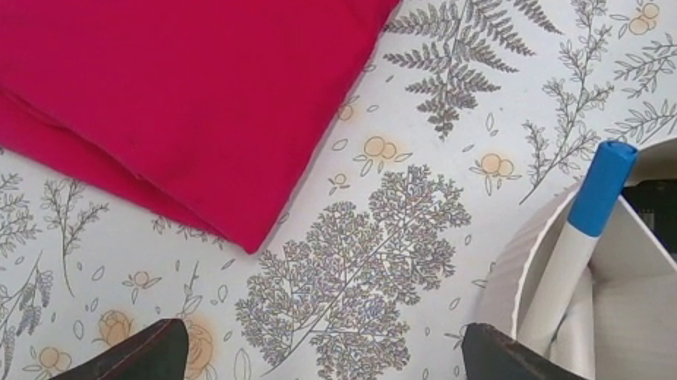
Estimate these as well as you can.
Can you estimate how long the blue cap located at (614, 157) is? End to end, the blue cap located at (614, 157) spans about 32 mm.
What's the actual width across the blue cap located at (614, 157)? Measured across, the blue cap located at (614, 157) comes to 12 mm.
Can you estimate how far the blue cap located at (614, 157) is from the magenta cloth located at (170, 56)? The distance of the magenta cloth located at (170, 56) from the blue cap located at (614, 157) is about 212 mm.
